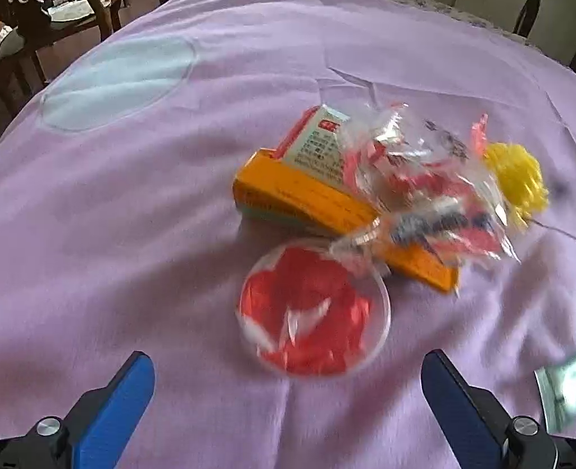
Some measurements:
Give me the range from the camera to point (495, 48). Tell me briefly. Depth: 33.6 centimeters.
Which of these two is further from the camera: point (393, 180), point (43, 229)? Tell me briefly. Looks like point (43, 229).
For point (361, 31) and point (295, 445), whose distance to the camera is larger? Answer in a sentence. Point (361, 31), it's more distant.
